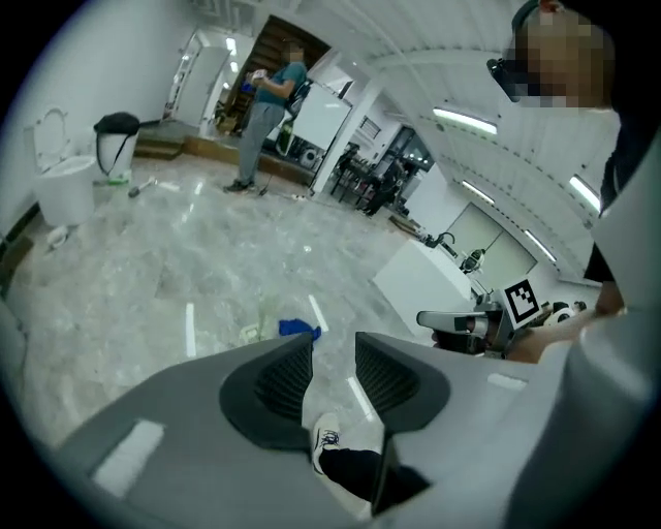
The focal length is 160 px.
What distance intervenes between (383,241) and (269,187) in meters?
2.197

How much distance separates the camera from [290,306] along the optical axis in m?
0.891

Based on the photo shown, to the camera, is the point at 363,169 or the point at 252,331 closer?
the point at 252,331

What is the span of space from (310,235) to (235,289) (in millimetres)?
1005

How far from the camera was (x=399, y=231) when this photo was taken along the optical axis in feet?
15.079

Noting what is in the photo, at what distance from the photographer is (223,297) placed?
0.707 m

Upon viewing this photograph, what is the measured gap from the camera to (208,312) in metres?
0.608

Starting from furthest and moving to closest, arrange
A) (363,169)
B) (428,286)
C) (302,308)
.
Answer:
(363,169) → (428,286) → (302,308)

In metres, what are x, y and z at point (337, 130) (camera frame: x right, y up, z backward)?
(0.071, 2.216, -2.225)

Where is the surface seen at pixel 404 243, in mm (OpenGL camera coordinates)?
(1806, 404, -3724)

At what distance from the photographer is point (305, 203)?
2281 mm

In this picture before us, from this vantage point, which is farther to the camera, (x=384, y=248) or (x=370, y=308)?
(x=384, y=248)

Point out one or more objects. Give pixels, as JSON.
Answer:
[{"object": "distant bin", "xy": [117, 139]}]

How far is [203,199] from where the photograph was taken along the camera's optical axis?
1.146 m

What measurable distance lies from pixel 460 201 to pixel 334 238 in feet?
20.858

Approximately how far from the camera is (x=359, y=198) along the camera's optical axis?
403.5cm

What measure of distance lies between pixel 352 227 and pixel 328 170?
147.5cm

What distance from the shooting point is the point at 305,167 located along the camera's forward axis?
291.3 cm
